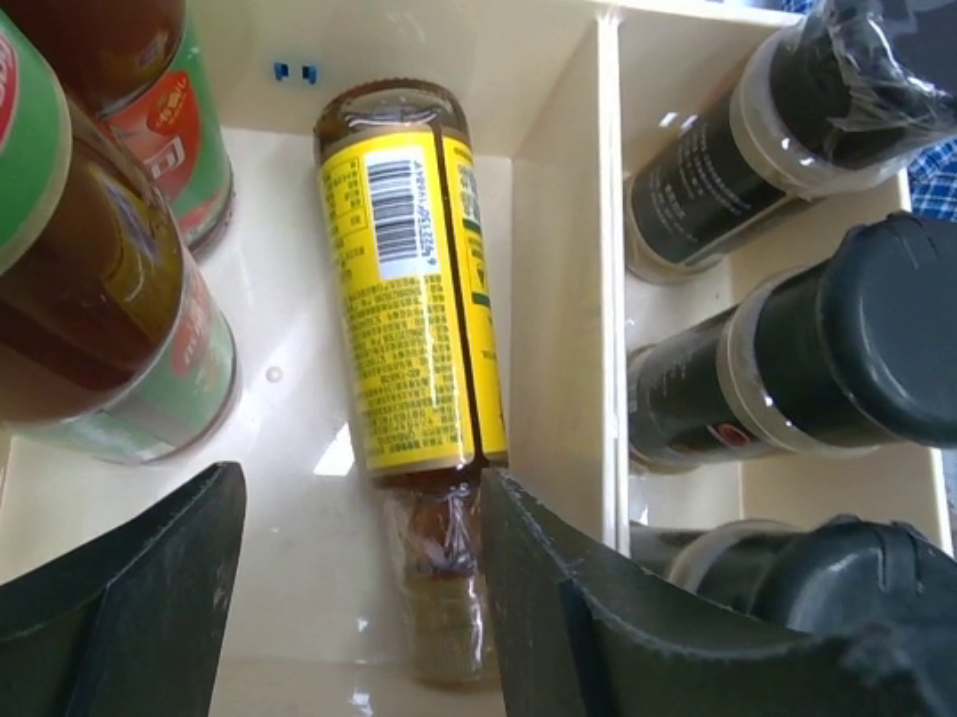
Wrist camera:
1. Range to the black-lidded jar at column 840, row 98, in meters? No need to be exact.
The black-lidded jar at column 840, row 98 sits about 0.13 meters away.
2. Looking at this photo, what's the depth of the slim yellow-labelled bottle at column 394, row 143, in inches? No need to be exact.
The depth is 7 inches.
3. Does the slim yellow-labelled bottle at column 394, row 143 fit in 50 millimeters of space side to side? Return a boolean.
True
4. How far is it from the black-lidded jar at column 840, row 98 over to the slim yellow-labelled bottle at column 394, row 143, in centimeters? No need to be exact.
The distance is about 10 centimeters.
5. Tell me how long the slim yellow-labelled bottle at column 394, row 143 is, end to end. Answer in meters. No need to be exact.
0.15 meters, roughly.
